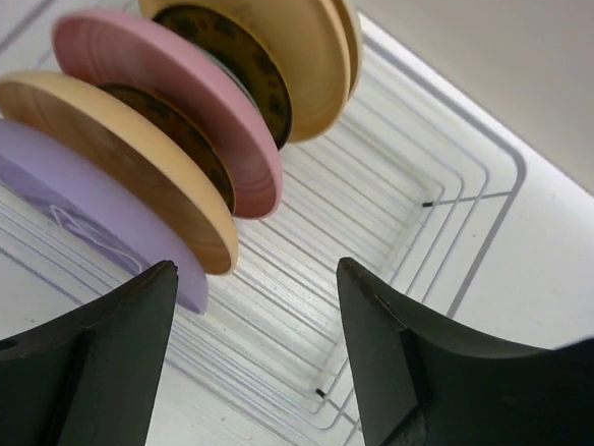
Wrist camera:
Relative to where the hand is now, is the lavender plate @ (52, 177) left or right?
Left.
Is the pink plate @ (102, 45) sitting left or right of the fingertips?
Left.
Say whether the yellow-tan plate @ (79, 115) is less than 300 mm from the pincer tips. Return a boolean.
True
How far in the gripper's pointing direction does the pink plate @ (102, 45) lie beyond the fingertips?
16.1 cm.
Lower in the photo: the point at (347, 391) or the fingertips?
The point at (347, 391).
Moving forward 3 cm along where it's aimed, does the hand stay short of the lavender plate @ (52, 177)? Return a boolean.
True
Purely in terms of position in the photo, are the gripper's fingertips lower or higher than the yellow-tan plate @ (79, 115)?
Lower.
